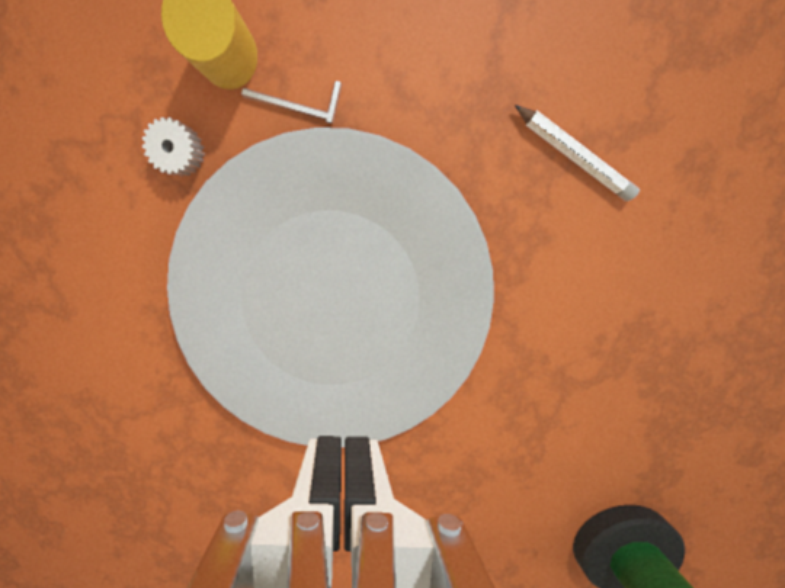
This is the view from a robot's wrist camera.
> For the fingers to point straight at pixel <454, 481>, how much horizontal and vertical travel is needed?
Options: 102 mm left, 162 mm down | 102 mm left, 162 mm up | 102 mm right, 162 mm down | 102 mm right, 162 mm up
102 mm right, 162 mm down
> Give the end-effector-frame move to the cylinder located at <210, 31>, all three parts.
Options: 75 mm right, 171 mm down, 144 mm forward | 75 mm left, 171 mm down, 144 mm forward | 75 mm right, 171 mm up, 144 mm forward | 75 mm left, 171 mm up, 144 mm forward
75 mm left, 171 mm up, 144 mm forward
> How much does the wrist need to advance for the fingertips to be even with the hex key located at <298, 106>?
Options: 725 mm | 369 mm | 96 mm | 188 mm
188 mm
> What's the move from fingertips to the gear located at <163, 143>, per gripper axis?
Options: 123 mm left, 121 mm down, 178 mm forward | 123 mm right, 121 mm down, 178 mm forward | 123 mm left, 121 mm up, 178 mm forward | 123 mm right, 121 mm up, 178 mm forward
123 mm left, 121 mm up, 178 mm forward
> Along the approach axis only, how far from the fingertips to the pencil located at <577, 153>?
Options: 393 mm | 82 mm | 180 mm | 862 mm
180 mm
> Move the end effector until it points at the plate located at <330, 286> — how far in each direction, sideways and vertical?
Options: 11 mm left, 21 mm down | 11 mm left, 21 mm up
11 mm left, 21 mm up
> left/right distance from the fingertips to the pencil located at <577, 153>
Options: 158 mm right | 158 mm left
158 mm right
